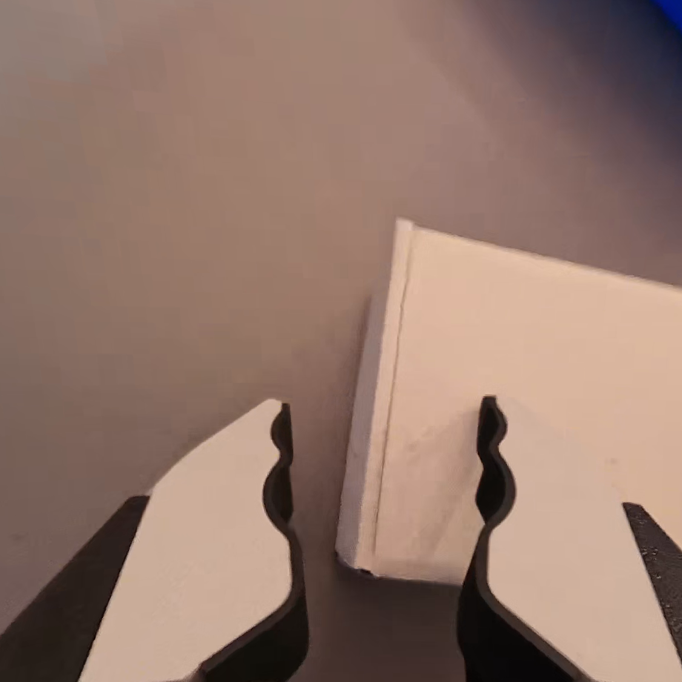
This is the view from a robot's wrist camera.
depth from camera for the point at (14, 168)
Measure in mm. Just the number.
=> 203
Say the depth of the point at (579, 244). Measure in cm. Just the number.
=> 22.3
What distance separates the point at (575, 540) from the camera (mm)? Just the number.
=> 74
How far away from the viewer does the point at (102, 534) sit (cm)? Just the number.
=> 8.2
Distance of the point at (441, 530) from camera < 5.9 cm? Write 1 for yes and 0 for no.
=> 0
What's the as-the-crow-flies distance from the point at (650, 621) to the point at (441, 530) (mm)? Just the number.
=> 72
